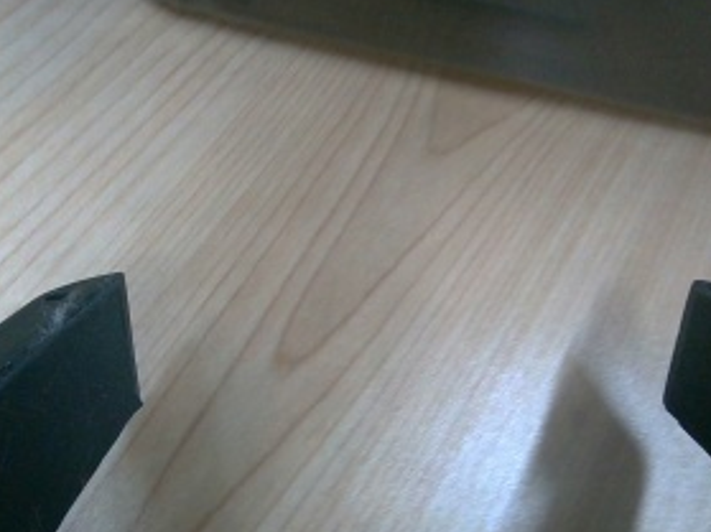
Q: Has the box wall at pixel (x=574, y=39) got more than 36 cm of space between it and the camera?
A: No.
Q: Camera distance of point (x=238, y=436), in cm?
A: About 9.8 cm from the camera.
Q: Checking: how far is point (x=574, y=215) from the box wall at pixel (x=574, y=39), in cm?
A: About 5.4 cm apart.
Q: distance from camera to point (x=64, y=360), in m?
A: Point (x=64, y=360) sits about 0.068 m away.
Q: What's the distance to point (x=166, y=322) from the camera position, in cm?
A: Maybe 10.6 cm.
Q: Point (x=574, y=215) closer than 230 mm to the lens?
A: Yes.
